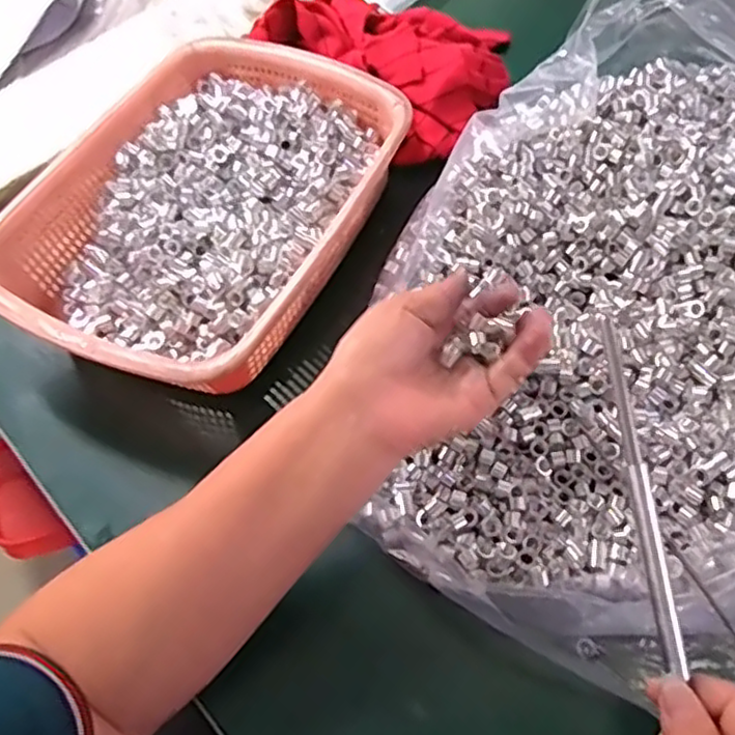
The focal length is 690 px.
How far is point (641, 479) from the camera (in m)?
0.345
